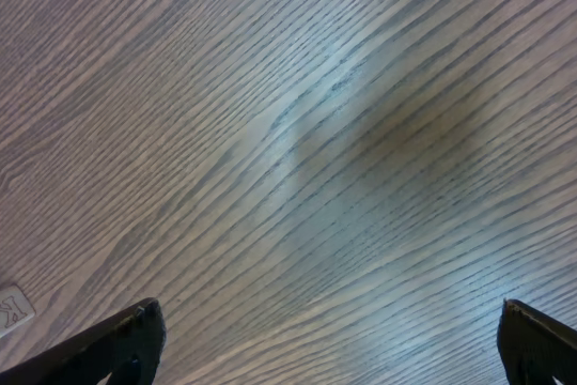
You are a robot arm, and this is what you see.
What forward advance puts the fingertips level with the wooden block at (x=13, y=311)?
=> Estimated 134 mm.
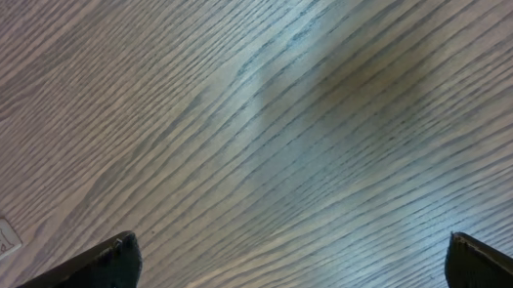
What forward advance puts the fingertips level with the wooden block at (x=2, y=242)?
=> Estimated 135 mm.
